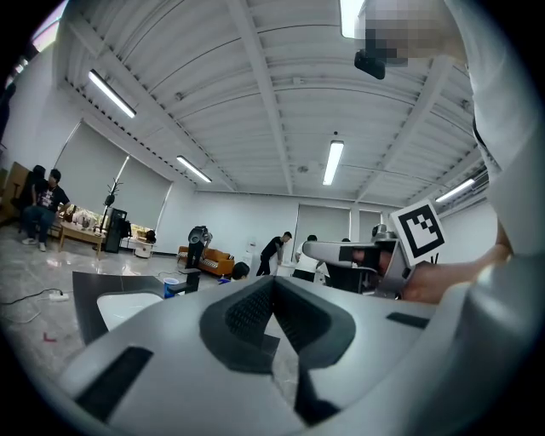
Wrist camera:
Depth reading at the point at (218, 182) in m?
4.28 m.
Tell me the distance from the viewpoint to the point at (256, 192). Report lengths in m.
I'd say 4.05 m.
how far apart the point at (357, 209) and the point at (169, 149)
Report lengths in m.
That's roughly 5.51 m.
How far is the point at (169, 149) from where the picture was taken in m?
I'd say 2.65 m.
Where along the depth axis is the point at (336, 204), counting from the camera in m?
Looks like 3.59 m.
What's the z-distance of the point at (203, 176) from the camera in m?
Somewhere near 3.16 m.
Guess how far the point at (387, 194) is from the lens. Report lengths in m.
Somewhere near 2.90 m.
